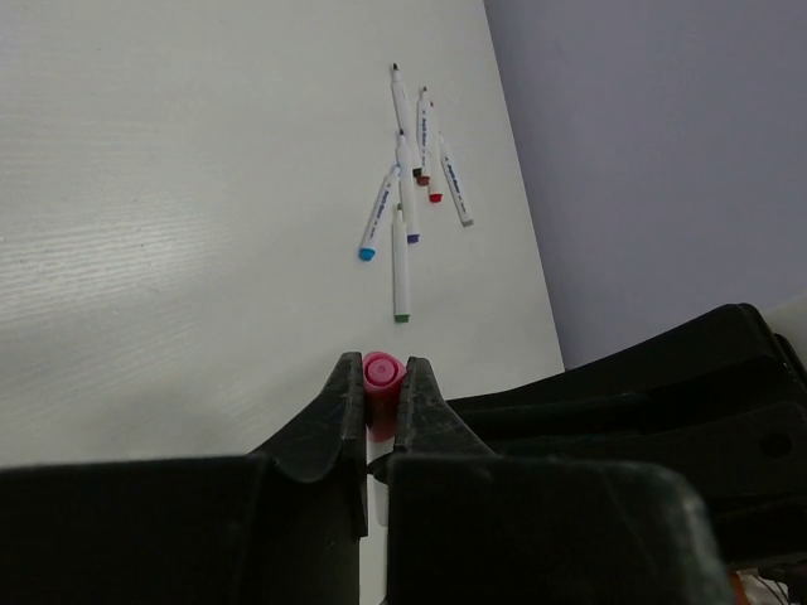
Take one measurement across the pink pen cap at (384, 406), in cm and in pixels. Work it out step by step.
Actual size ≈ 2.4 cm
Edges: (384, 353), (384, 440)
Size in pixels = 440 − 353 = 87 px
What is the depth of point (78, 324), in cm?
24.6
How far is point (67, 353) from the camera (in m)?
0.240
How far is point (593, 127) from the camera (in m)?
0.676
